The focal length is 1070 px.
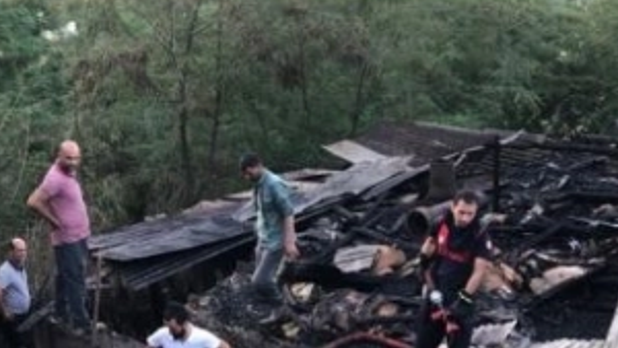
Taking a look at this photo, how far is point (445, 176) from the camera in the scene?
10878 mm

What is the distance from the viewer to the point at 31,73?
54.4ft

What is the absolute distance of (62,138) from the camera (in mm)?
14475

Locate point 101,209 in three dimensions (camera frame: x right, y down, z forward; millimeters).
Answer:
(-2842, 477, 14553)

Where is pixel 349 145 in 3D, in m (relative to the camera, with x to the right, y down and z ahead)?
(0.49, -0.35, 13.45)

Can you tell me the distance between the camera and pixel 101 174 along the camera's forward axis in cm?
1509

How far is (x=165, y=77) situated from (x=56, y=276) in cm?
554

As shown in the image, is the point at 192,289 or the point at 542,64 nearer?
the point at 192,289

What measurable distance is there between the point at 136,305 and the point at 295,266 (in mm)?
2051

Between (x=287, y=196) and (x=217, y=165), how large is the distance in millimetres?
6612

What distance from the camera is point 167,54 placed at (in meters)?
14.1

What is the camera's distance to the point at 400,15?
14874 mm

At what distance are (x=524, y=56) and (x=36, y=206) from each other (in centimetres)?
1019

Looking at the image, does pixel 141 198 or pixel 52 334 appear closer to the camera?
pixel 52 334

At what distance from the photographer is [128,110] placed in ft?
48.8

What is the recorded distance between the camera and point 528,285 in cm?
884

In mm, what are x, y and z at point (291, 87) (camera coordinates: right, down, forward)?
(-255, -1195, 15024)

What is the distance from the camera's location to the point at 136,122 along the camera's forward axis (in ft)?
48.8

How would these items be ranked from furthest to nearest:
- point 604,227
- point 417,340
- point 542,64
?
point 542,64 > point 604,227 > point 417,340

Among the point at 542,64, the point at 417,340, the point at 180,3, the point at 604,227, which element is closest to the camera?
the point at 417,340

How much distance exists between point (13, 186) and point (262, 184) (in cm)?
464

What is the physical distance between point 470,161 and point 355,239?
241 centimetres

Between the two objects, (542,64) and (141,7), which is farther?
(542,64)
